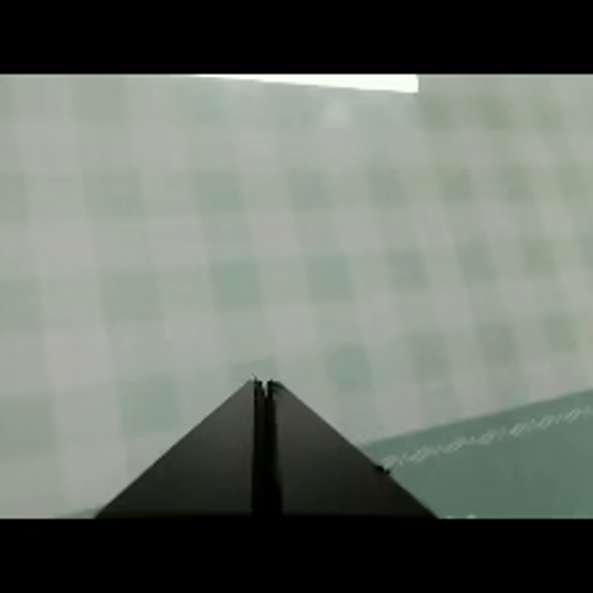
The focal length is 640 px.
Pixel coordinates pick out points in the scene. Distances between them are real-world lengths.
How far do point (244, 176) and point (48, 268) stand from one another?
16.5cm

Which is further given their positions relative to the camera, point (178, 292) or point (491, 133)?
point (491, 133)

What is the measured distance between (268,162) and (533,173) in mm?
288

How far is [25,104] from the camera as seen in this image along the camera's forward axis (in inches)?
17.03

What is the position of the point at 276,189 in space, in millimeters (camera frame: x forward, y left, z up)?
(499, 0, 92)

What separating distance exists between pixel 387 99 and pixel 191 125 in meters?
0.194

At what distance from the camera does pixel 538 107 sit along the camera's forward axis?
0.649 metres

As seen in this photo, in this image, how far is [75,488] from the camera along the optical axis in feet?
1.270

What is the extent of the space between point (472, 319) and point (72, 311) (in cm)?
32.8

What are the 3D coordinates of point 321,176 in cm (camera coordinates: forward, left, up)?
(52.1, -3.7, 10.7)

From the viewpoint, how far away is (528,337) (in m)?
0.564

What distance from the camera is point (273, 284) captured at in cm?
47.8

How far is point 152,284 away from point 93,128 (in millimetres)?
119

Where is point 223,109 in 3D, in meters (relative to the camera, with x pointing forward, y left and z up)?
(0.497, 0.041, 0.154)

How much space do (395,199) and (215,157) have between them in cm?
16.3

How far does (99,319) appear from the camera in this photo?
417mm

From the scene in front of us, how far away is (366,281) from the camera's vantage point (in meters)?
0.514

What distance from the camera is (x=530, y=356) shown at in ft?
1.842

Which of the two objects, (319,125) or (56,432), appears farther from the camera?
(319,125)

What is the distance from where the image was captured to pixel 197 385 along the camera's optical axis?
434 millimetres
